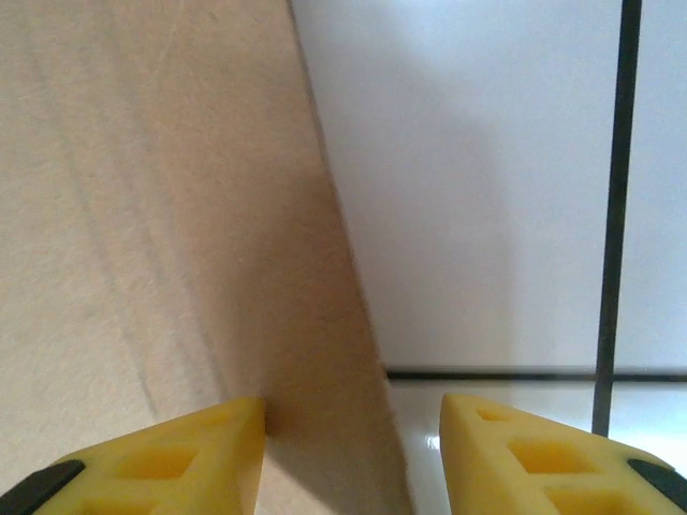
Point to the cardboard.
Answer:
(140, 215)

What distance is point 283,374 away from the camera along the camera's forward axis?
0.102 metres

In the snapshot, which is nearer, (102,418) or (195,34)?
(195,34)

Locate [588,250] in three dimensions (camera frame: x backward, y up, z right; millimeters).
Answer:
(-96, 3, 56)

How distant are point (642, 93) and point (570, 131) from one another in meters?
0.016

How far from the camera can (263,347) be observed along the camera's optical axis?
0.335ft

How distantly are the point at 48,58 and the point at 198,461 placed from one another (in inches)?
3.89

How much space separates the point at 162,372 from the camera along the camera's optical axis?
108 millimetres

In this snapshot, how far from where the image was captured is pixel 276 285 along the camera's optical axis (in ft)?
0.328

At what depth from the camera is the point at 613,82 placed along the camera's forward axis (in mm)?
90

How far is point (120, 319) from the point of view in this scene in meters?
0.109

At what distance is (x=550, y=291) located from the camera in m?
0.098

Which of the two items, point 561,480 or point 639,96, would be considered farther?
point 639,96

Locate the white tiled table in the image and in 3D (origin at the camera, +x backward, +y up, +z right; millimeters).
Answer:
[472, 193], at (-96, 16, 30)

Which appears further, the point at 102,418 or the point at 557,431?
the point at 102,418

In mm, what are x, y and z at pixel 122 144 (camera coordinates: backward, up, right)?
(-101, 28, -53)

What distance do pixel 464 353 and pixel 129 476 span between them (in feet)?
0.241

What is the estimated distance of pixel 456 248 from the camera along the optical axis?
0.323ft

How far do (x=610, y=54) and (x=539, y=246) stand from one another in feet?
0.141
